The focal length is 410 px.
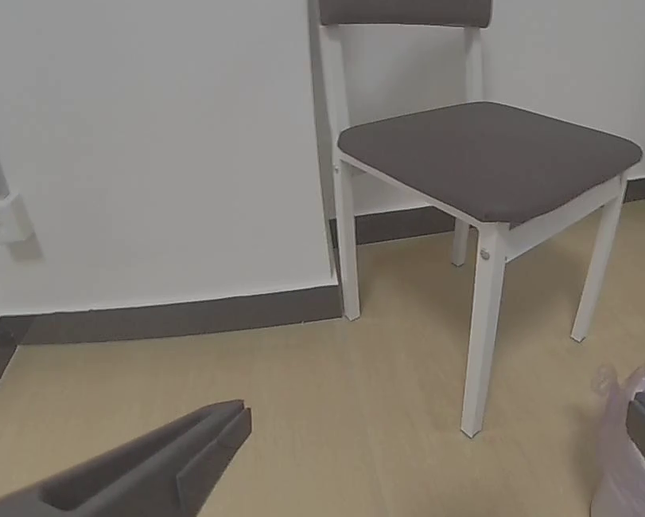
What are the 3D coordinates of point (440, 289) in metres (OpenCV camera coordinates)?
(0.278, 0.078, 0.963)

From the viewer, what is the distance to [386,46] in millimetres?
883

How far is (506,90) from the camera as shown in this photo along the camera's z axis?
3.119ft

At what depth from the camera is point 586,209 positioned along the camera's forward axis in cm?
51.8

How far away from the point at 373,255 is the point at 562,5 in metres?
0.852

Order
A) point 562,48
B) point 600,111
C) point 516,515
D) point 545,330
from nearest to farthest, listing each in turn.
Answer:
point 516,515 → point 545,330 → point 562,48 → point 600,111

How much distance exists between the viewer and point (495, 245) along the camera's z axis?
430 millimetres

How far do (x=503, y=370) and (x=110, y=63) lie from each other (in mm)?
890

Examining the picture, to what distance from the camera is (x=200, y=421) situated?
0.306 ft

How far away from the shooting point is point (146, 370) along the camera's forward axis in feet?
2.807

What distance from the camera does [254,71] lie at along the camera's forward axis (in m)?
0.648

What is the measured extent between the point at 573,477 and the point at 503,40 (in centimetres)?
97.6

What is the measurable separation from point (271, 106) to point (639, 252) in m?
1.056

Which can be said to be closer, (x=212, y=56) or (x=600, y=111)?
(x=212, y=56)

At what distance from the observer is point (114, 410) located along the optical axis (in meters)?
0.774

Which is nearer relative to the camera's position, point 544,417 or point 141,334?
point 544,417

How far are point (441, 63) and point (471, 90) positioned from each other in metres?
0.178

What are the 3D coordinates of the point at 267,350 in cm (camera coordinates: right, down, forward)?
(-11.7, 19.1, 87.5)

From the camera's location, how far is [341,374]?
0.797m

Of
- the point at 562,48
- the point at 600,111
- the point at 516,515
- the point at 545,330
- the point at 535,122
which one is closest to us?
the point at 516,515

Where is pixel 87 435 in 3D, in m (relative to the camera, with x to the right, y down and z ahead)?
(-0.446, 0.330, 0.726)

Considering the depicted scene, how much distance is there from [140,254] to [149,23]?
1.407 ft
